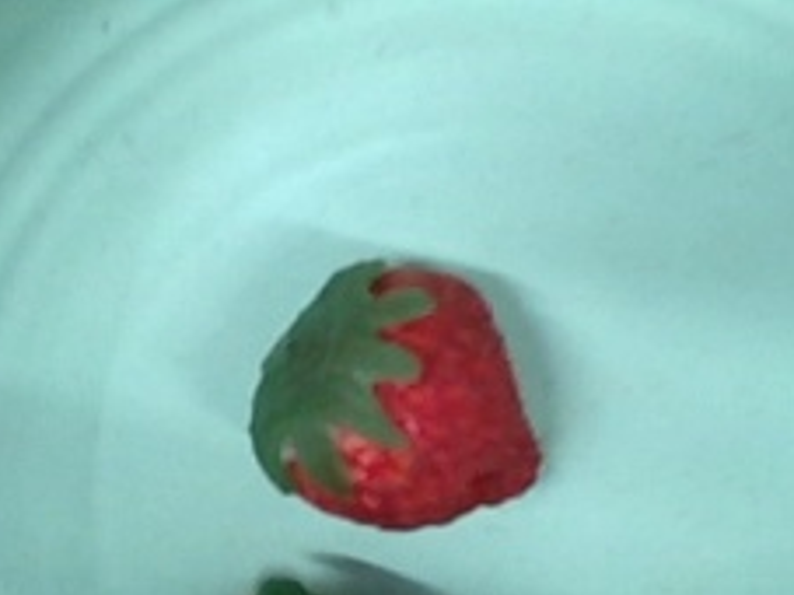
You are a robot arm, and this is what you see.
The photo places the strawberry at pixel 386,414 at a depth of 15 cm.
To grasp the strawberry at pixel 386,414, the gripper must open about 3 cm.
